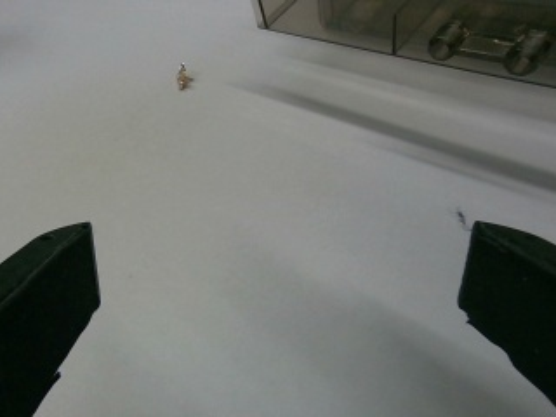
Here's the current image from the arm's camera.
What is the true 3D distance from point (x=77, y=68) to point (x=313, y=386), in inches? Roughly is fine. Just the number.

12

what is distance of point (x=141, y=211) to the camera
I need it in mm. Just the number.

186

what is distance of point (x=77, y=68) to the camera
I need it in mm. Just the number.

300

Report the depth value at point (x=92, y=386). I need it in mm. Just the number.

136

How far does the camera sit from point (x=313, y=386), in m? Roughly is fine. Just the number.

0.12

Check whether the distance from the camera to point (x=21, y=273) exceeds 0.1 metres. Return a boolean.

False

